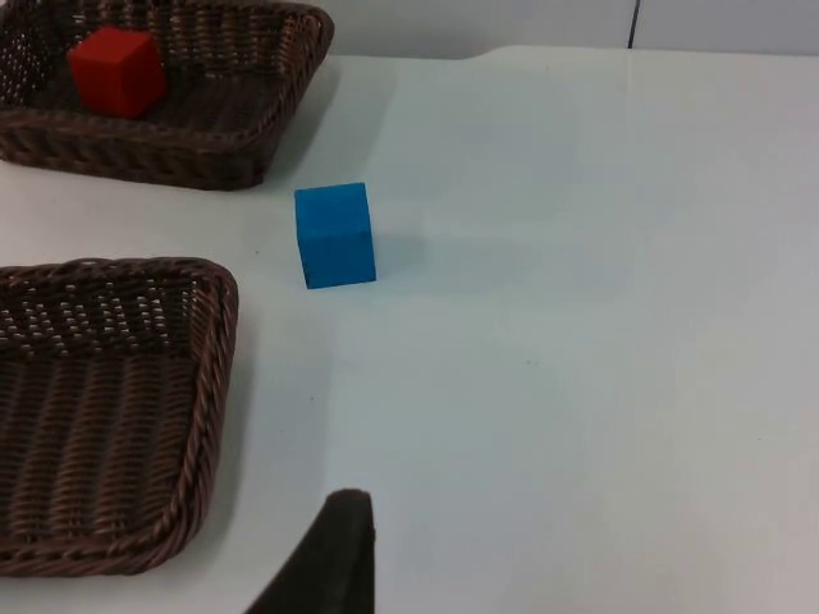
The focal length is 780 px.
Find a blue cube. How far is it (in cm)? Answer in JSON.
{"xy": [334, 236], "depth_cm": 50.2}
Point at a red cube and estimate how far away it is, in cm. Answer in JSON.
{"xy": [115, 64], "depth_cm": 60.5}
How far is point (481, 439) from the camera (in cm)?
45.5
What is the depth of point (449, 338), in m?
0.505
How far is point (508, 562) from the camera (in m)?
0.407
